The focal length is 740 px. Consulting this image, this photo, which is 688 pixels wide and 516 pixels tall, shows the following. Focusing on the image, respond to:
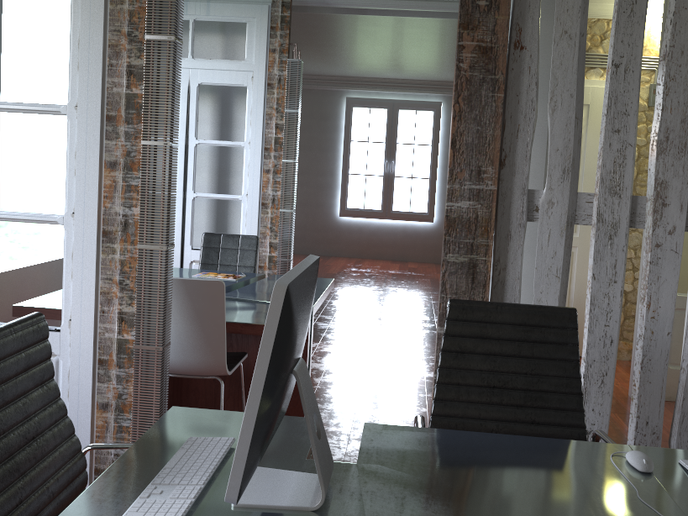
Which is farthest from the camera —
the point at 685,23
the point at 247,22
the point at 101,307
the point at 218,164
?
the point at 218,164

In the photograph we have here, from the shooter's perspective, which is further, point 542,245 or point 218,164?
point 218,164

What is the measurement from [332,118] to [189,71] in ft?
21.6

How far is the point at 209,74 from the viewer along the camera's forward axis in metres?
5.93

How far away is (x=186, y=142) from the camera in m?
6.01

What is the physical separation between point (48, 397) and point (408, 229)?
35.5 feet

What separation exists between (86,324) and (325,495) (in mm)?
1765

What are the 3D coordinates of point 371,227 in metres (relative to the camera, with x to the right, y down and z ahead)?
(0.47, -0.52, 12.52)

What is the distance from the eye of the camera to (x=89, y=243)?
9.60 feet

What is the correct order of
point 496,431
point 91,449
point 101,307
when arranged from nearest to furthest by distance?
point 91,449 < point 496,431 < point 101,307

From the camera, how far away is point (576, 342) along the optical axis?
7.86ft

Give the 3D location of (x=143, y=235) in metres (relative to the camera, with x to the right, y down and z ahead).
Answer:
(-0.79, -0.09, 2.92)

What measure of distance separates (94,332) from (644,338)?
2.10m

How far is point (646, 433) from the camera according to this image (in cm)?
275

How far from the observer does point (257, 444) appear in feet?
4.53

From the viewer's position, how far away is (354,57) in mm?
10116

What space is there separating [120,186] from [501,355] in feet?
5.15

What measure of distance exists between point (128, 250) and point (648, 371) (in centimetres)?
201

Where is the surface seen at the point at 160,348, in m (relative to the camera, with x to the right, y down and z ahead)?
(-0.71, 0.35, 2.91)

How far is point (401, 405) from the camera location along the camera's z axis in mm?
4651

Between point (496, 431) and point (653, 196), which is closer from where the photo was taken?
point (496, 431)

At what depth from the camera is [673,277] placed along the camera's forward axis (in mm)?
2683
